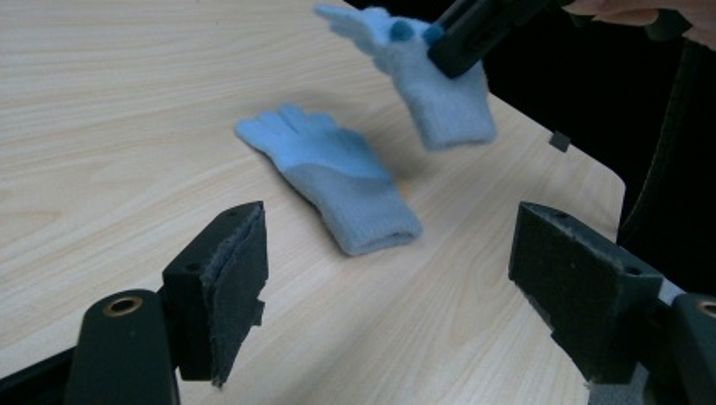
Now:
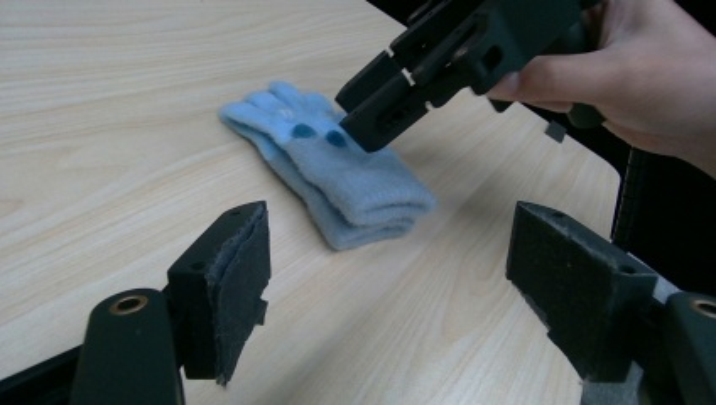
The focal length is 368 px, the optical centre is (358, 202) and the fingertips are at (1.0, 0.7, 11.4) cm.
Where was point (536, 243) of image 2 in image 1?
[539, 244]
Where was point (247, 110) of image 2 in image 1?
[258, 128]
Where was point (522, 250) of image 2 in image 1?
[526, 251]
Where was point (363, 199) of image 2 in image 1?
[370, 205]
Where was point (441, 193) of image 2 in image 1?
[448, 202]
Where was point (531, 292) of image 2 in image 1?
[534, 293]
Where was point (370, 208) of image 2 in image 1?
[378, 214]
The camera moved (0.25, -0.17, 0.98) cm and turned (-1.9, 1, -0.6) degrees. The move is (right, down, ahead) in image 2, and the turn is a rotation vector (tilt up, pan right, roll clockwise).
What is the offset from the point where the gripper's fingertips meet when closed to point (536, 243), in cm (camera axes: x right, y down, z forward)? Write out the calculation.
In image 1: (539, 244)
Lens distortion: small
Corrected for the turn = (539, 244) rotated by (1.9, -1, 0.6) degrees = (530, 233)
Parallax in y = 233 - 243 = -10 px
Pixels from centre = 233 - 202 = 31 px
Depth = (focal length · move down - pixels from centre · move ahead) / parallax = (368 · (-0.17) - 31 · 0.98) / (-10) = (-62.56 - 30.38) / (-10) = -92.94 / (-10) = 9.3 cm
Right of the camera = (x - centre x) · depth / focal length = (536 - 358) · 9.3 / 368 = 4.5 cm
Down from the camera = (y - centre y) · depth / focal length = (243 - 202) · 9.3 / 368 = 1.0 cm
Offset = (right, down, depth) - fingertips = (4.5, 1.0, 9.3) - (1.0, 0.7, 11.4) = (3.5, 0.3, -2.1) cm
Would the fingertips close on that exact spot? maybe
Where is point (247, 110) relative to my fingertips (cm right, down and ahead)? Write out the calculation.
In image 1: (258, 128)
Lens distortion: small
Corrected for the turn = (258, 128) rotated by (1.9, -1, 0.6) degrees = (251, 114)
Parallax in x = 251 - 247 = 4 px, too small to triangulate
Depth ≈ 21.7 cm
Right of the camera = (x - centre x) · depth / focal length = (247 - 358) · 21.7 / 368 = -6.5 cm
Down from the camera = (y - centre y) · depth / focal length = (110 - 202) · 21.7 / 368 = -5.4 cm
Offset = (right, down, depth) - fingertips = (-6.5, -5.4, 21.7) - (1.0, 0.7, 11.4) = (-7.5, -6.1, 10.3) cm
Would the fingertips close on that exact spot? no
